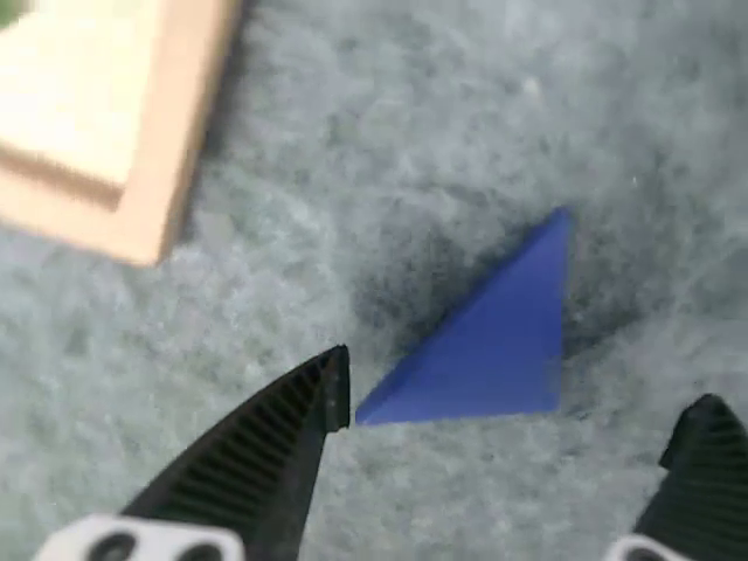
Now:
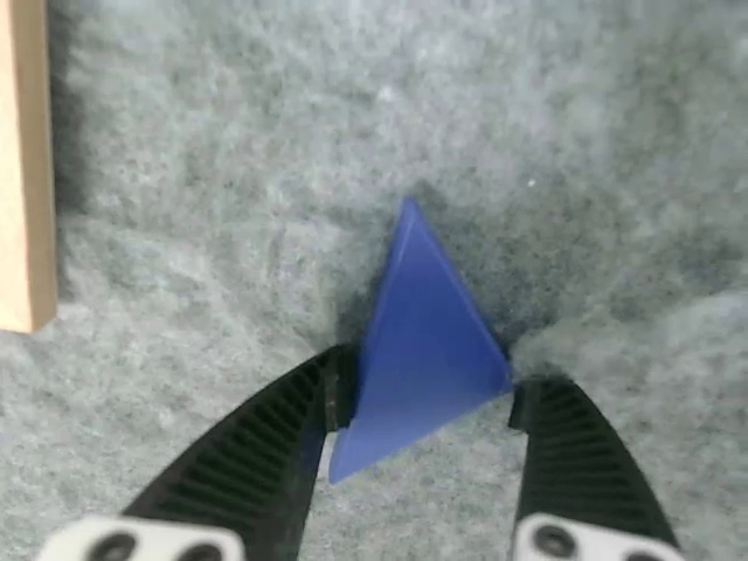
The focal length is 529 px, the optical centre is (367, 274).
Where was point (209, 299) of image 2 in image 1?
[320, 256]
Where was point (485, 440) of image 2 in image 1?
[548, 420]
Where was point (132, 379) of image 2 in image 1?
[228, 328]
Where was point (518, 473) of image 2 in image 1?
[569, 457]
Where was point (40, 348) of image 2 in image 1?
[143, 289]
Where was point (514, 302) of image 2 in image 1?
[596, 291]
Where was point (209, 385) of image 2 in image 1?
[298, 340]
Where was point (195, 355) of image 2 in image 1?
[293, 310]
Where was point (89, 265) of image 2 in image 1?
[218, 210]
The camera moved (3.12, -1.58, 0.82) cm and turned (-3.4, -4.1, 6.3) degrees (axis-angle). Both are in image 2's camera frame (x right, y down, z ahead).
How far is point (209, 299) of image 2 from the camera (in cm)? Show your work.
In image 1: (320, 256)
Lens distortion: small
Corrected for the turn = (320, 256) rotated by (3.4, 4.1, -6.3) degrees = (354, 228)
Shift in x = 354 - 209 = 145 px
Pixels from centre = 354 - 367 = -13 px
Depth = (focal length * move right - pixels from centre * move ahead) / shift = (529 * 3.12 - (-13) * 0.82) / 145 = (1650.48 - (-10.66)) / 145 = 1661.14 / 145 = 11.5 cm
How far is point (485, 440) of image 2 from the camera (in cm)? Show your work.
In image 1: (548, 420)
Lens distortion: small
Corrected for the turn = (548, 420) rotated by (3.4, 4.1, -6.3) degrees = (602, 367)
Shift in x = 602 - 485 = 117 px
Pixels from centre = 602 - 367 = 235 px
Depth = (focal length * move right - pixels from centre * move ahead) / shift = (529 * 3.12 - 235 * 0.82) / 117 = (1650.48 - 192.7) / 117 = 1457.78 / 117 = 12.5 cm
